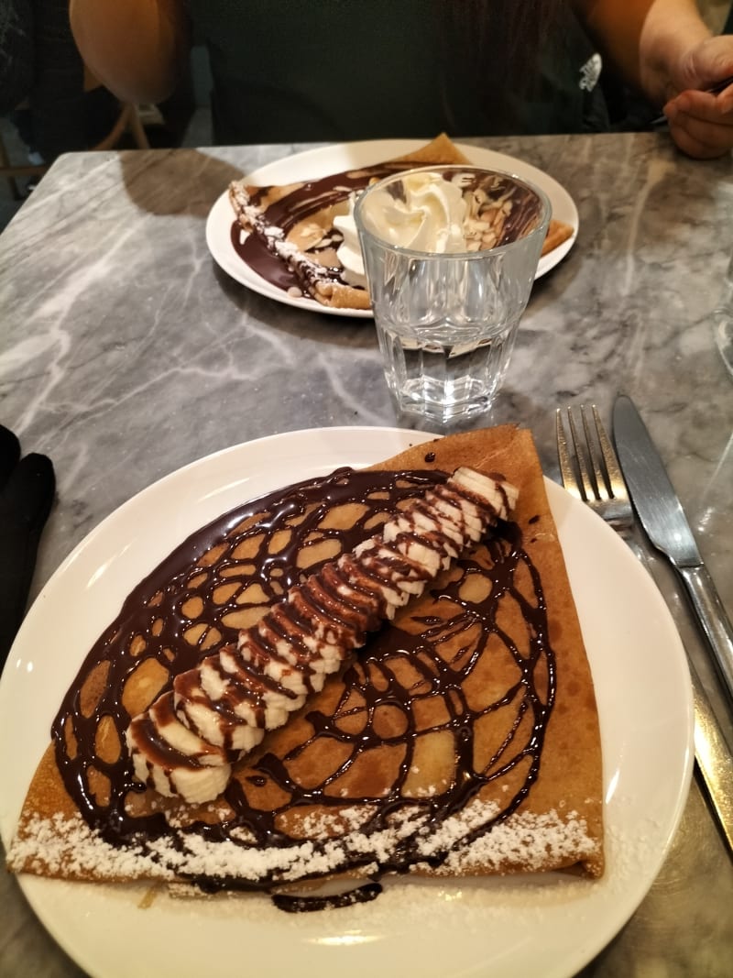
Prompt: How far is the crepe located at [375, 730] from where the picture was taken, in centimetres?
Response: About 34.1 centimeters

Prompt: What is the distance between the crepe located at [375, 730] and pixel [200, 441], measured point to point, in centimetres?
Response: About 19.3 centimeters

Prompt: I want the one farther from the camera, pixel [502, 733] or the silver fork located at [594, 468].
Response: The silver fork located at [594, 468]

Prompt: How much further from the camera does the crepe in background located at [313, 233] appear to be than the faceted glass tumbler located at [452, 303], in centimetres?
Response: About 12.6 centimeters

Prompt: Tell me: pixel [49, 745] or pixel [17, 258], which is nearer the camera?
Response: Pixel [49, 745]

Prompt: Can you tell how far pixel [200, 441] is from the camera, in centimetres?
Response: About 47.0 centimeters

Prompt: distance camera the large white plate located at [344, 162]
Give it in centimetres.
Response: About 65.8 centimeters

